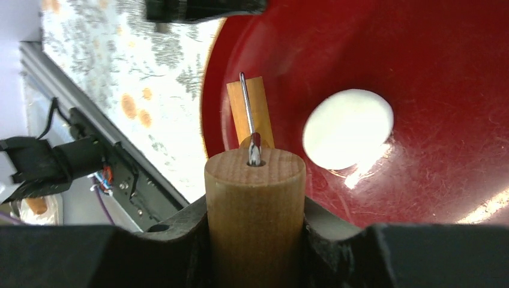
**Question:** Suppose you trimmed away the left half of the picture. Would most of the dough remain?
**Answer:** yes

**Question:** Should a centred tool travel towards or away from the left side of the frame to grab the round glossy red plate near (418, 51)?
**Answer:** away from

